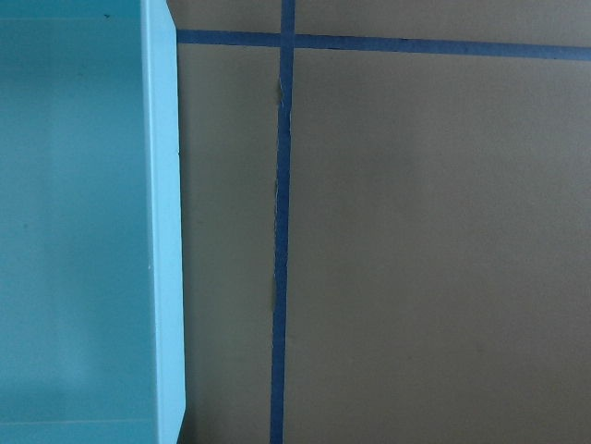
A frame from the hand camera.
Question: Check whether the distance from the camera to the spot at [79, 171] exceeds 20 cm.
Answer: Yes.

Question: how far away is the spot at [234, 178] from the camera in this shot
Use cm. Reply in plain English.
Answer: 32.9 cm from the camera.

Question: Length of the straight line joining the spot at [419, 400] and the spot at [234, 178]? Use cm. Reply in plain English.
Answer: Approximately 23.3 cm.

